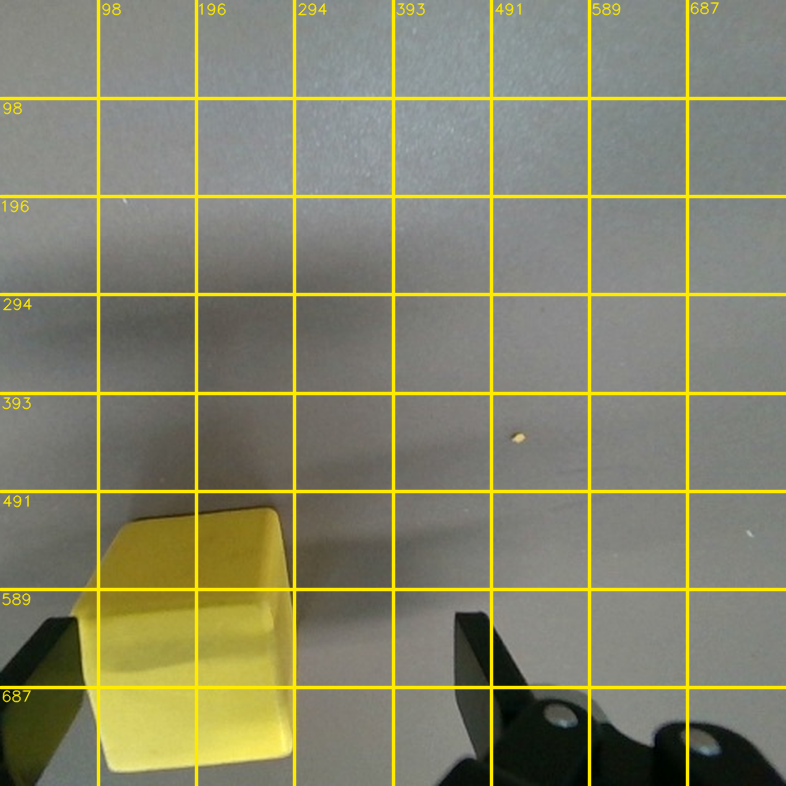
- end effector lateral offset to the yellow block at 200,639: 16 millimetres left.
